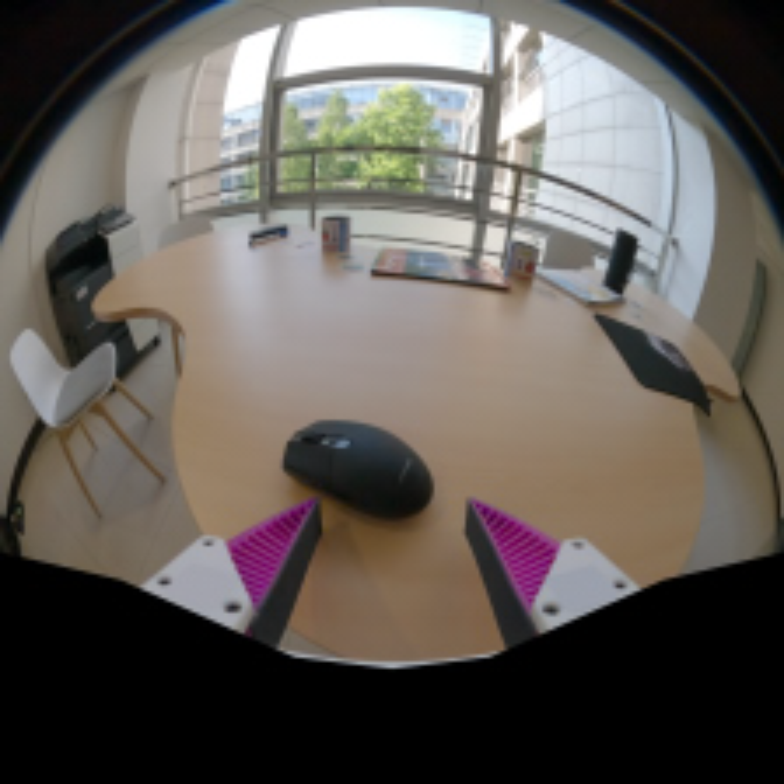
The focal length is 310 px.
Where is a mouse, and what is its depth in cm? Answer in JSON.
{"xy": [365, 467], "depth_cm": 19.2}
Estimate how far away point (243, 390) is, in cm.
28.7
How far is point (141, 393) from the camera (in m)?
1.375
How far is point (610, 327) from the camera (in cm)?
49.0
